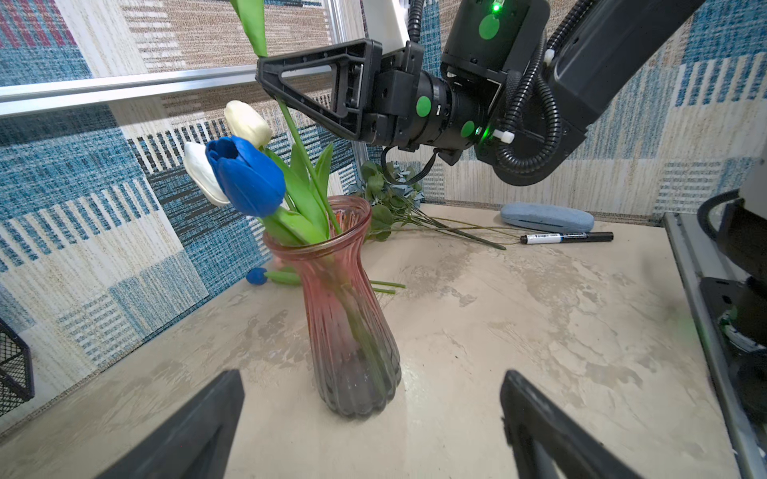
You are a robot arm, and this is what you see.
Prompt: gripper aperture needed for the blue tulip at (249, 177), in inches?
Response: 1.2 inches

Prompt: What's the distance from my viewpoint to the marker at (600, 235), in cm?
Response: 48.1 centimetres

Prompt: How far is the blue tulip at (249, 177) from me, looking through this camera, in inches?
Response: 5.5 inches

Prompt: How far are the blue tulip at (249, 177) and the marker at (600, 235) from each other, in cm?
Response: 59.0 centimetres

